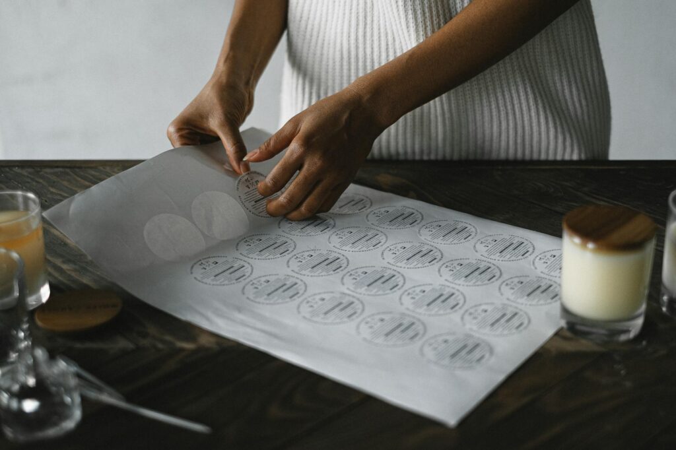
**Quick one: the glass candle jar @ (606, 271) or the sticker sheet @ (329, 275), which is farther out from the camera?**
sticker sheet

**how wide is the glass candle jar @ (606, 271), more than 20 cm?**
nope

**Give an estimate of the overall length of the wooden candle lid @ (609, 227). Give it in centimeters. Leave out the unit.**
7.5

**Report the longest visible dimension of the sticker sheet @ (329, 275). Give it in centimeters. Leave out the unit.**
48.3

